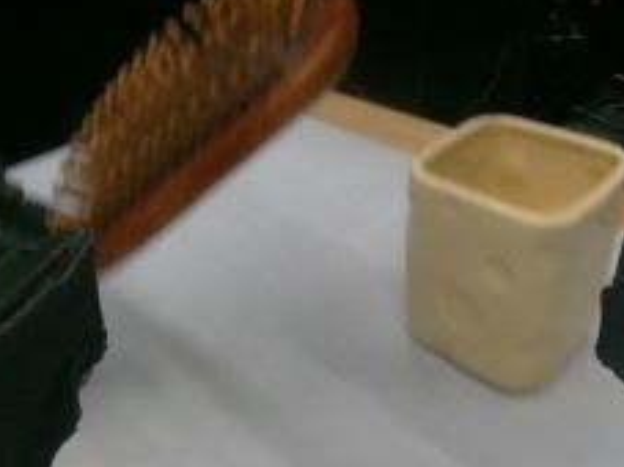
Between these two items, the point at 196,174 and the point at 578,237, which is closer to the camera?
the point at 196,174

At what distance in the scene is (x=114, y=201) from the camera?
0.669 feet

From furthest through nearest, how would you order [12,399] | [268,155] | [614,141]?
1. [614,141]
2. [268,155]
3. [12,399]

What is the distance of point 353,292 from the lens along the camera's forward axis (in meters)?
0.382

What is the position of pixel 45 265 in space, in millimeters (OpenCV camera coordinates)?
(-36, 4, 78)

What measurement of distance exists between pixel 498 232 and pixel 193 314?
201 mm

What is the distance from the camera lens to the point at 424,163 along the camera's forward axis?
0.287 meters

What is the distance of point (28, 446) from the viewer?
7.2 centimetres

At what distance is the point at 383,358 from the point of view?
33.6cm

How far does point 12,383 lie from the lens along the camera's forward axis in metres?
0.068

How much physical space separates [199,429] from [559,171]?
225mm

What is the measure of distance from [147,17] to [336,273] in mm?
1038

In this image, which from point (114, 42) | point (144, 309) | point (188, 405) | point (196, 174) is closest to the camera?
point (196, 174)

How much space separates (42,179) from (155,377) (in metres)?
0.283

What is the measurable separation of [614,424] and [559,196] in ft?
0.374

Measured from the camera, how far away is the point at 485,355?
0.298m

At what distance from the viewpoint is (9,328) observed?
0.067m

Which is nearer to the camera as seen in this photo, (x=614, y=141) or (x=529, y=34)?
(x=529, y=34)

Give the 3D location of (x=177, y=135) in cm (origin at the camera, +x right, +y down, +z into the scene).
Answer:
(-4.3, -3.1, 18.7)

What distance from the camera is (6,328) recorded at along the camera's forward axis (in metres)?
0.066

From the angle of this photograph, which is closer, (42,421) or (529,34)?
(42,421)

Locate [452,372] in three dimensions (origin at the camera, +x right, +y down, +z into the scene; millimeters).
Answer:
(75, 74, 324)

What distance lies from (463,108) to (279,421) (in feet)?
4.968
